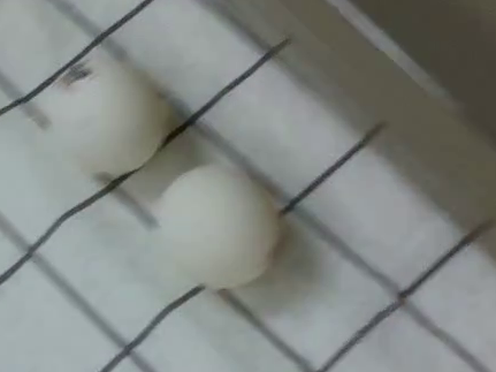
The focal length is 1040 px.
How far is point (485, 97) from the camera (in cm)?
36.2
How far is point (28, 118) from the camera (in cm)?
37.3
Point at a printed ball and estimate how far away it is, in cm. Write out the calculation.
Location: (106, 116)
Opposite edges: (63, 70), (148, 160)
Span in pixels = √((148 - 63)² + (160 - 70)²) = 124 px
Actual span ≈ 4.0 cm
Depth = focal length · actual span / span in pixels = 1040 · 4.0 / 124 = 33.5 cm
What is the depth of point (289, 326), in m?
0.337
